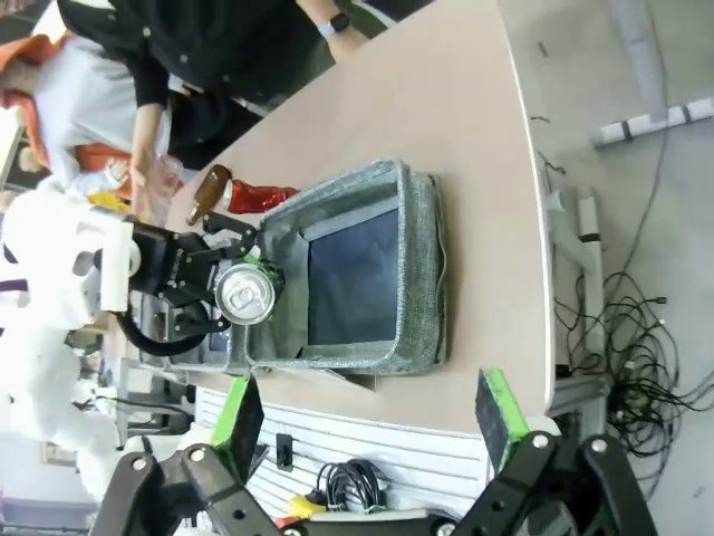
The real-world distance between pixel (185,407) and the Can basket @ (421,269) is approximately 254.1 cm.
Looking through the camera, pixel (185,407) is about 244.2 cm away.
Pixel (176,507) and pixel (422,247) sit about 33.6 cm from each other.
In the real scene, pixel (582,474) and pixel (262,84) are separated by 97.0 cm, point to point.
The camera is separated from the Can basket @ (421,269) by 39.3 cm.
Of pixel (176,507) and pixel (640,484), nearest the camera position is pixel (176,507).
